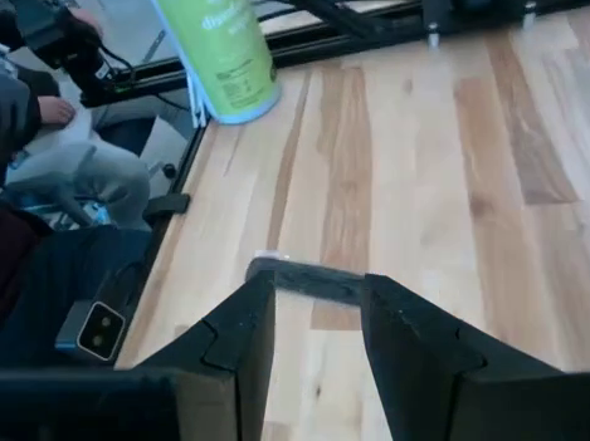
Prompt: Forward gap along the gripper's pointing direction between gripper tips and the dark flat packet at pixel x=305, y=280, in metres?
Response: Estimated 0.23 m.

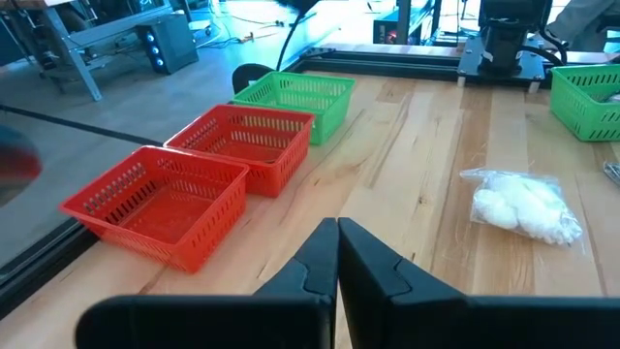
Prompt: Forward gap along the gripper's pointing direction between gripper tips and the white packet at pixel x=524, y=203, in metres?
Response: Estimated 0.16 m.

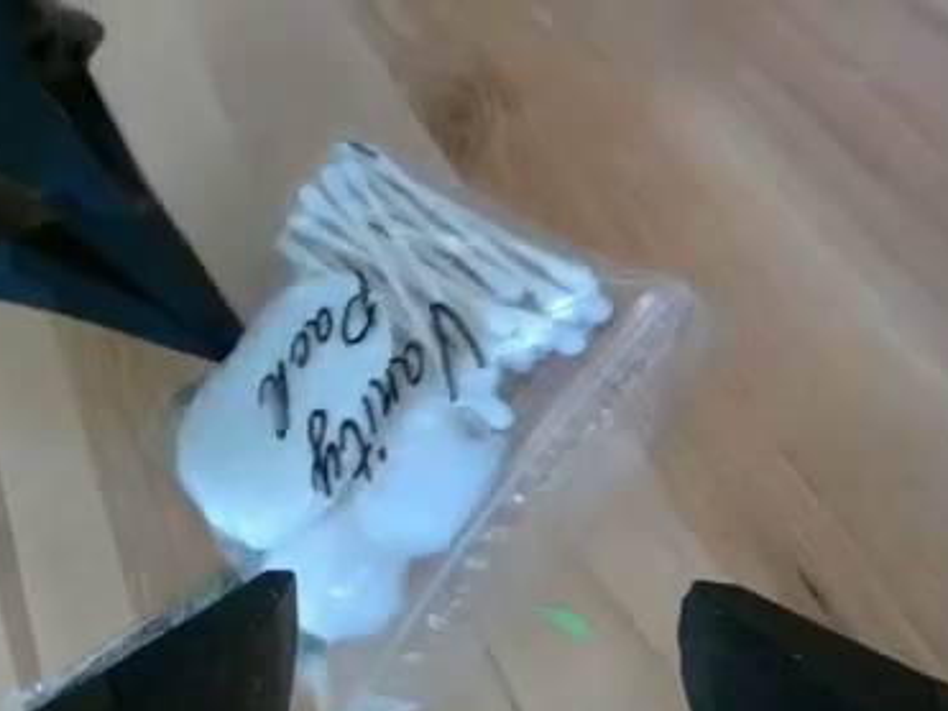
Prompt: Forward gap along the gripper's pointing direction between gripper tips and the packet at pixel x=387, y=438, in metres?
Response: Estimated 0.04 m.

